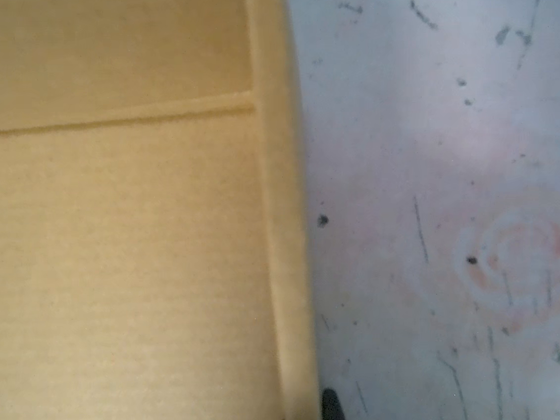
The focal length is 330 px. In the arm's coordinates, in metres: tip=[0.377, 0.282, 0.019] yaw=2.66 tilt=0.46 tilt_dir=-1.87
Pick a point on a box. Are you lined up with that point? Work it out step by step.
Box: pixel (71, 346)
Going straight down, the gripper lands at: (306, 404)
Gap right in the picture ≈ -0.067 m
Gap up in the picture ≈ 0.017 m
Picture right, in the arm's axes = (cos(yaw), sin(yaw)) = (cos(2.66), sin(2.66)) = (-0.886, 0.463)
Picture up, in the arm's axes = (-sin(yaw), cos(yaw)) = (-0.463, -0.886)
Move = gap right × picture right + gap up × picture up = -0.067 × (-0.886, 0.463) + 0.017 × (-0.463, -0.886) = (0.051, -0.046) m
Goal = tip + move = (0.377, 0.282) + (0.051, -0.046) = (0.428, 0.236) m
Distance to move = √(0.051² + (-0.046)²) = 0.069 m
Lined up (within 0.02 m)? 0.069 ≥ 0.02, so no
